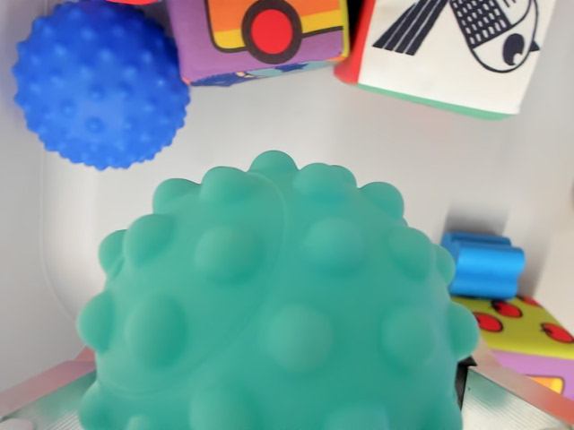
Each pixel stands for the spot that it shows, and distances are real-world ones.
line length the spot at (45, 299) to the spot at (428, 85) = 27.2 cm
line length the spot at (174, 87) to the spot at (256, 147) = 7.6 cm
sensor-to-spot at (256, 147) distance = 29.6 cm
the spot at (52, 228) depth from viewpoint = 29.8 cm
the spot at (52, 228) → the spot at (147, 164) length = 7.4 cm
